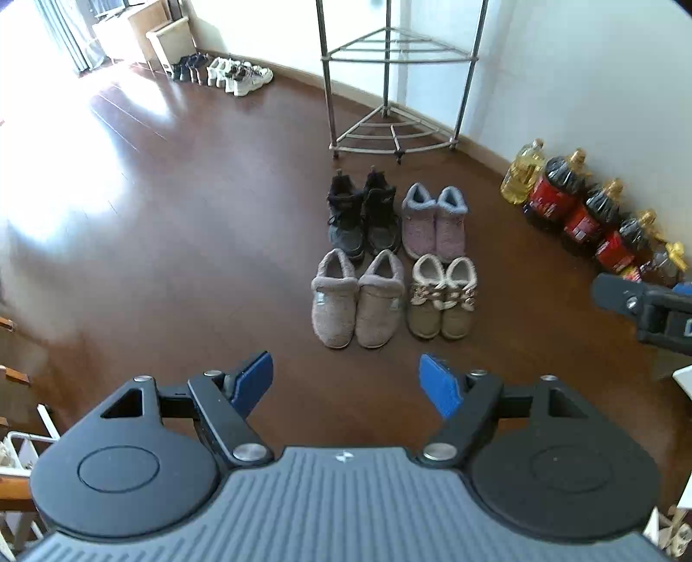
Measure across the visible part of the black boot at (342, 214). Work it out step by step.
True size ≈ 9.4 cm
Opposite edges: (330, 215), (360, 214)
Size in pixels = √((360 − 330)² + (215 − 214)²) = 30 px
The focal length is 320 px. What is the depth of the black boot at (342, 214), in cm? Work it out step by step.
Distance from the camera = focal length × true size ÷ size in pixels = 320 × 9.4 ÷ 30 = 100.3 cm
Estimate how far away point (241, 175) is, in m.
1.214
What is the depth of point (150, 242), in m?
1.116
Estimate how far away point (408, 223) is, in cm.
100.9
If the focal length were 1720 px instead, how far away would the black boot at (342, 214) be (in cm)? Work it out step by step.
Distance from the camera = focal length × true size ÷ size in pixels = 1720 × 9.4 ÷ 30 = 538.9 cm
